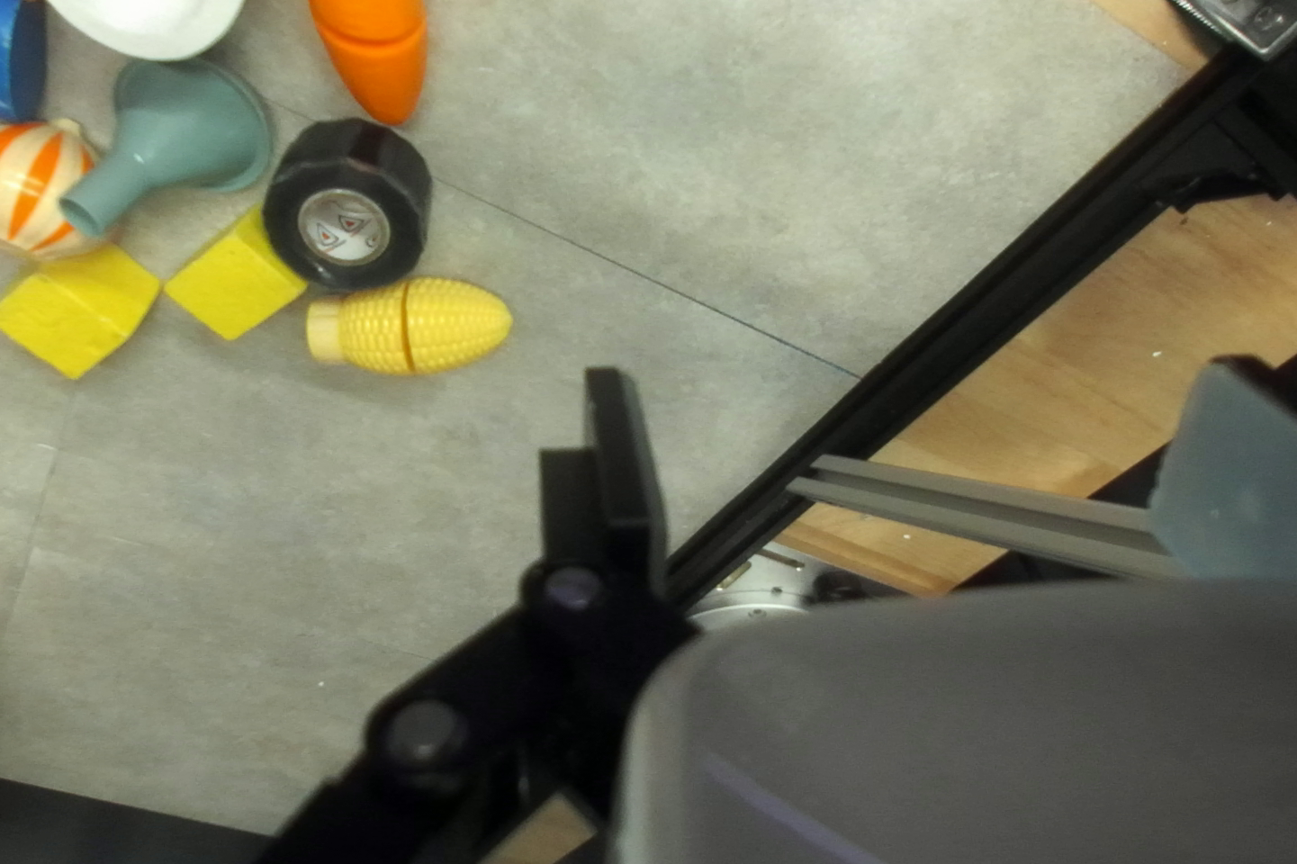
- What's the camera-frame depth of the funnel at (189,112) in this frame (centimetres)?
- The funnel at (189,112) sits about 32.3 centimetres away.
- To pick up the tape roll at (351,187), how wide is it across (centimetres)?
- roughly 5.4 centimetres
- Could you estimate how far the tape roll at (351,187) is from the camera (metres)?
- Around 0.324 metres.
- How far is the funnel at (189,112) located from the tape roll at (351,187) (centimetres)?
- Approximately 5.9 centimetres.
